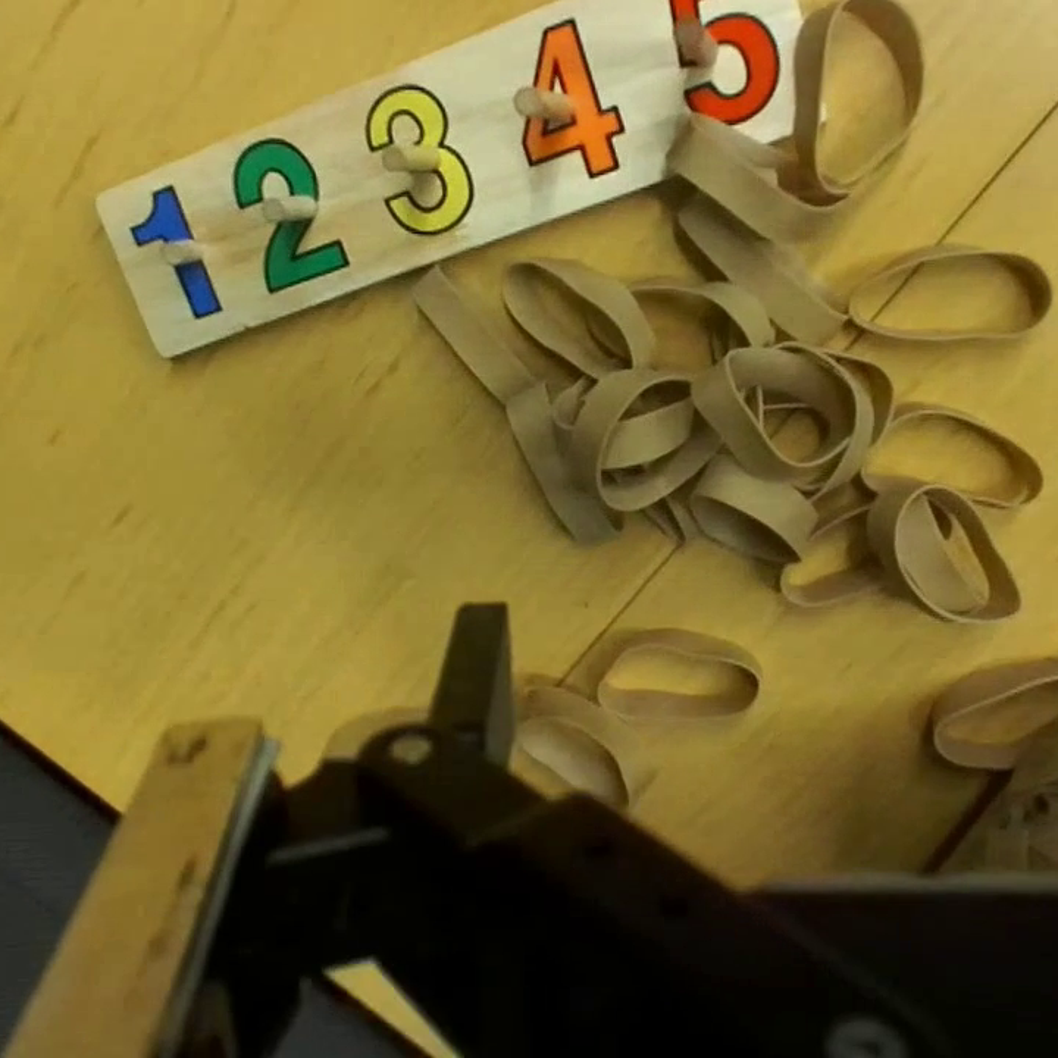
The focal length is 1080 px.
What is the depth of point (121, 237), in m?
0.333
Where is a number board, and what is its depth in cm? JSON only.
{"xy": [346, 206], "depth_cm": 31.5}
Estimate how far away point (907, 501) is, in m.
0.311
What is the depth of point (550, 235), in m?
0.317
